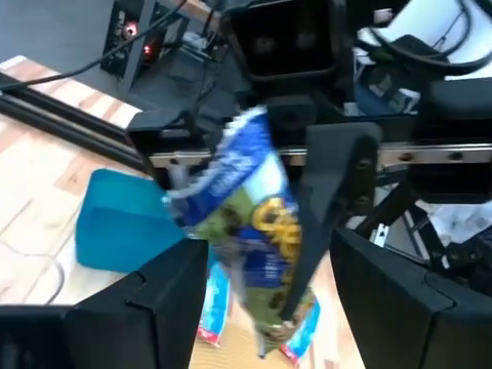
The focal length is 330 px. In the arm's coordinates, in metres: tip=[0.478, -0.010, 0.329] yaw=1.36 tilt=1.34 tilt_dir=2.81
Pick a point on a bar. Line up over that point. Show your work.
Bar: pixel (245, 205)
Spot straight below the gripper: (272, 245)
Gap right in the image ~ -0.017 m
Gap up in the image ~ -0.004 m
Image right, in the arm's axes = (cos(yaw), sin(yaw)) = (cos(1.36), sin(1.36)) = (0.209, 0.978)
Image up, in the arm's axes = (-sin(yaw), cos(yaw)) = (-0.978, 0.209)
Move = gap right * image right + gap up * image up = -0.017 * (0.209, 0.978) + (-0.004) * (-0.978, 0.209) = (0.000, -0.017) m
New position = tip + move = (0.478, -0.010) + (0.000, -0.017) = (0.478, -0.027) m
Length of the move = sqrt(0.000**2 + (-0.017)**2) = 0.017 m
Lined up before moving (within 0.02 m)? 0.017 < 0.02, so yes
